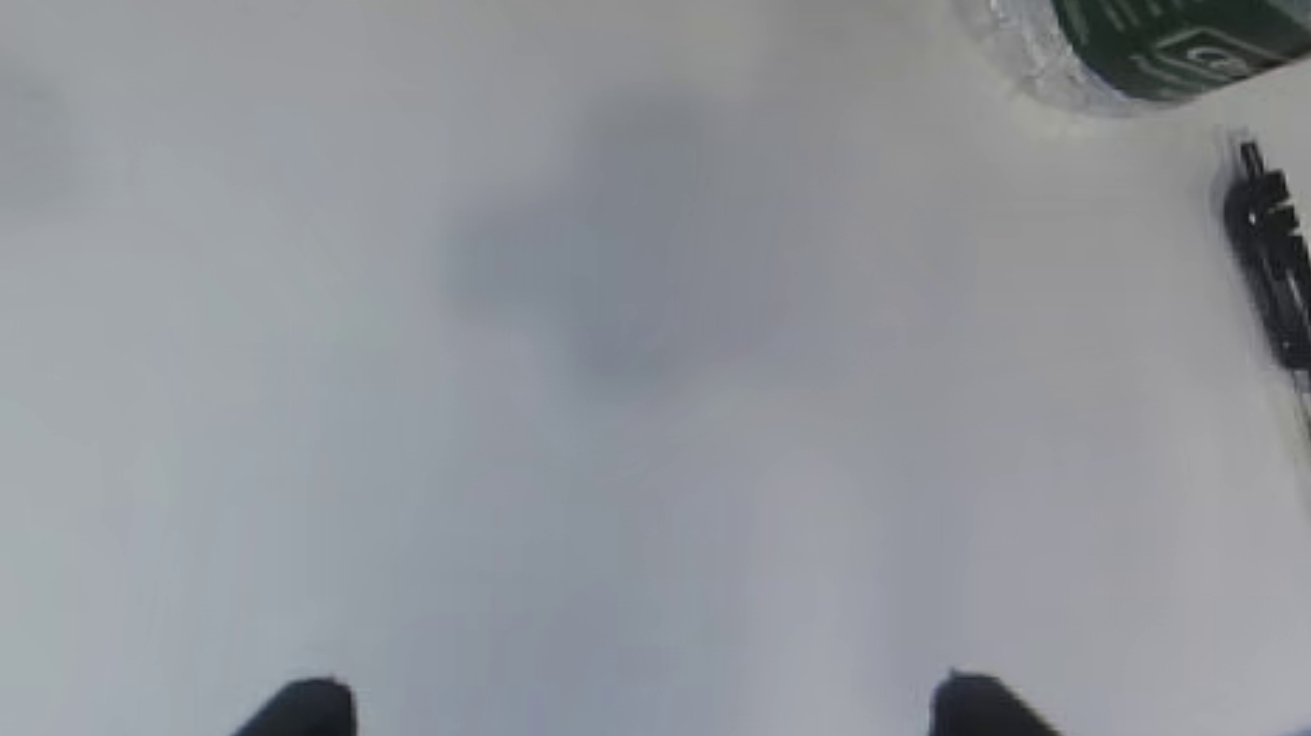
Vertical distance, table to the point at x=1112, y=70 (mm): 33
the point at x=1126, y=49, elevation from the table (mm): 41
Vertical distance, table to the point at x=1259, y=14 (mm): 76
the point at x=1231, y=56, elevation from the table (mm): 60
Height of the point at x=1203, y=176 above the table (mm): 0
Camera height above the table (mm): 292
